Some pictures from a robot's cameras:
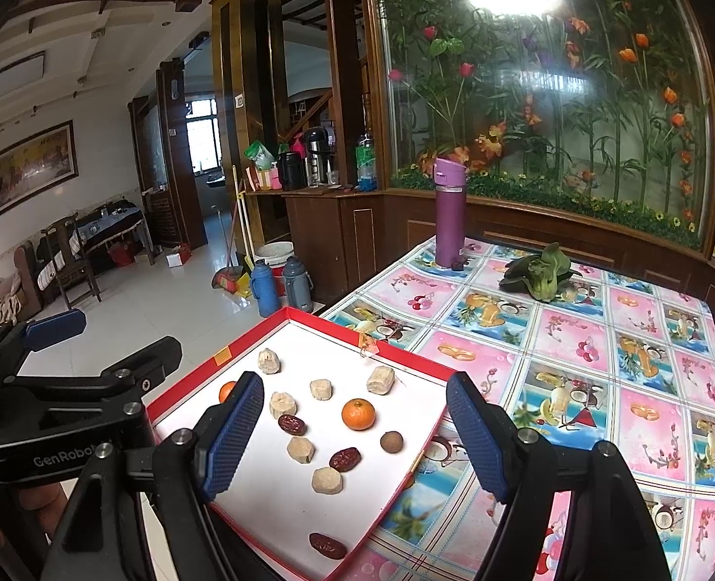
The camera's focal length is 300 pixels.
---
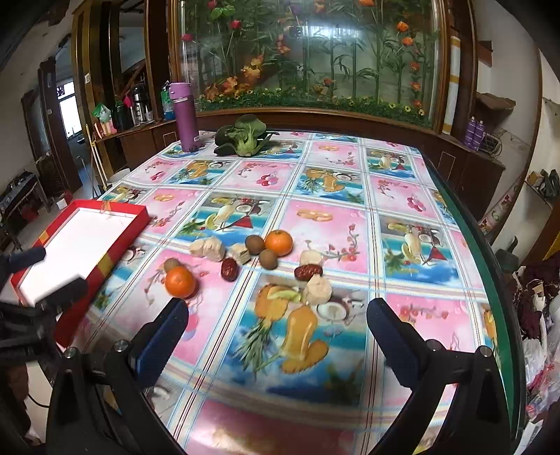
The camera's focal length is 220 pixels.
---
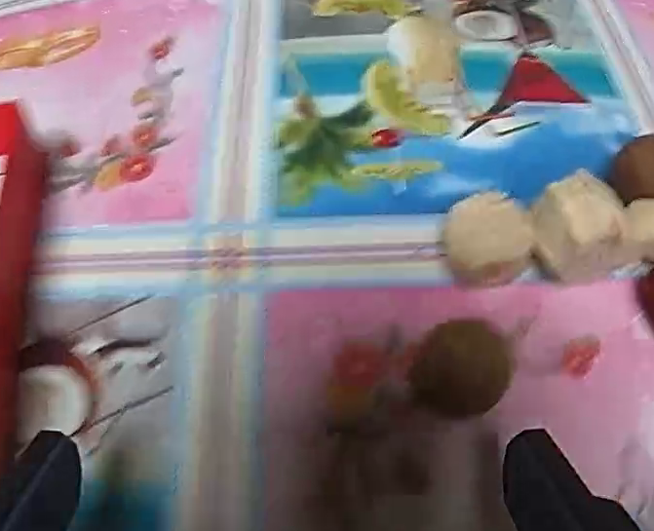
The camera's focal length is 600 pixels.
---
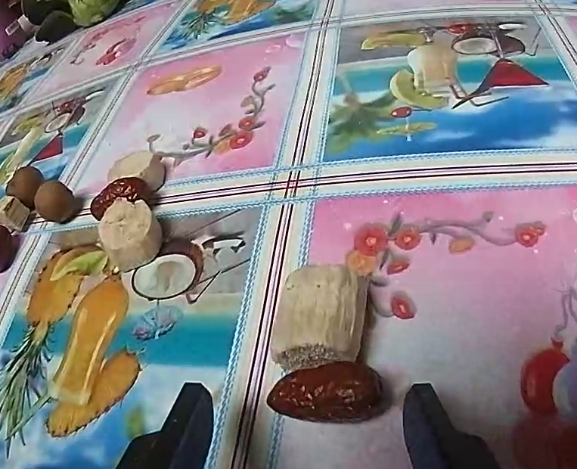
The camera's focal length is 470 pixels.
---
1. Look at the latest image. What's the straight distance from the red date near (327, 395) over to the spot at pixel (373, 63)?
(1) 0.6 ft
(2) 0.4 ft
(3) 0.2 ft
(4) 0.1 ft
(1)
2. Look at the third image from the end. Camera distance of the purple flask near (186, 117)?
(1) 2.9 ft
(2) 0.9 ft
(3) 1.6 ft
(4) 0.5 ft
(3)
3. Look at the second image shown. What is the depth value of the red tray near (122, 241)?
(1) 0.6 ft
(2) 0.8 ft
(2)
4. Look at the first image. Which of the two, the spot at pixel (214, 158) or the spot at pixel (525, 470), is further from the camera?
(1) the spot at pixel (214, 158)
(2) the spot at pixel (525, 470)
(1)
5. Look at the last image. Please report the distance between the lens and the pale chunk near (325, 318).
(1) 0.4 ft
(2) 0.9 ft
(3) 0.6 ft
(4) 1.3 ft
(1)
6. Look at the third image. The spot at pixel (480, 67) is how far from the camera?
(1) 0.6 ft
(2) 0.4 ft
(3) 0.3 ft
(1)
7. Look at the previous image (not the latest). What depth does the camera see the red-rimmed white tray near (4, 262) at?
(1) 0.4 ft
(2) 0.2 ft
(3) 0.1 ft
(1)
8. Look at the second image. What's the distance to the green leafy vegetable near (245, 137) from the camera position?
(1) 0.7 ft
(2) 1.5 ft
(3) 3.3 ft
(2)
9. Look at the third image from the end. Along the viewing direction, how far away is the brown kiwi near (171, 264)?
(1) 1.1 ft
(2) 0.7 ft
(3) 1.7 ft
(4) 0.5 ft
(2)
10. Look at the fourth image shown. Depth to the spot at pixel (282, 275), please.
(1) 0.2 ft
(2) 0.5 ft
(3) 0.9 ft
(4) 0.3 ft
(2)
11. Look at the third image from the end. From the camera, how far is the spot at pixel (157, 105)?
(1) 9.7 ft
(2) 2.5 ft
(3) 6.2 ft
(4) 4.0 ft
(4)
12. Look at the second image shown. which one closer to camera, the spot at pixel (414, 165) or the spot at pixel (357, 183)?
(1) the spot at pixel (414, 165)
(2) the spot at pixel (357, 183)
(2)
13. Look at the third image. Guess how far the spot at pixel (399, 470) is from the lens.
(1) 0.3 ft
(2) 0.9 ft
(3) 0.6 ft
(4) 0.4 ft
(4)
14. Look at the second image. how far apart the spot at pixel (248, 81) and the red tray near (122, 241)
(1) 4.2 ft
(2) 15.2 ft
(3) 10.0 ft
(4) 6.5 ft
(1)
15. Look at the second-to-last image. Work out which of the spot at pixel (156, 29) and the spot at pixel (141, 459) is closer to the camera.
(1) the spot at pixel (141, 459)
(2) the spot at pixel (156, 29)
(1)
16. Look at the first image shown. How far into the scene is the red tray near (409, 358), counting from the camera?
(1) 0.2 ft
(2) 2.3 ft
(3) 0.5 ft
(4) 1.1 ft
(4)
